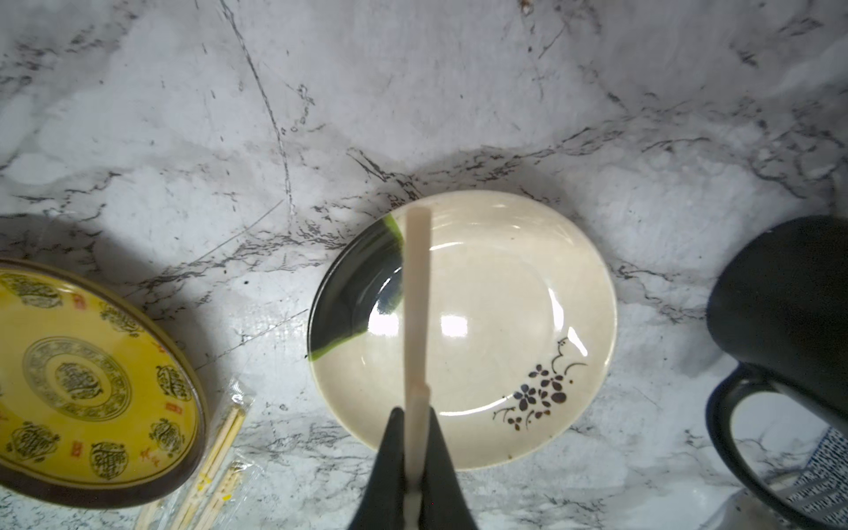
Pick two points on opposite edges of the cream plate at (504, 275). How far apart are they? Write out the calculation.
True size ≈ 15.0 cm
Edge pixels: (317, 291), (609, 362)
Size in pixels = √((609 − 317)² + (362 − 291)²) = 301 px
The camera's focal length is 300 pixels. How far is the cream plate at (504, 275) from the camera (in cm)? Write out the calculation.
Depth = focal length × true size / size in pixels = 300 × 15.0 / 301 = 15.0 cm
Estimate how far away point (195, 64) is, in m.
0.123
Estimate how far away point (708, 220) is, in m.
0.148
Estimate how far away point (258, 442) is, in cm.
18.9
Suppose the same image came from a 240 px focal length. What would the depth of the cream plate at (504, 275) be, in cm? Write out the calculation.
Depth = focal length × true size / size in pixels = 240 × 15.0 / 301 = 12.0 cm
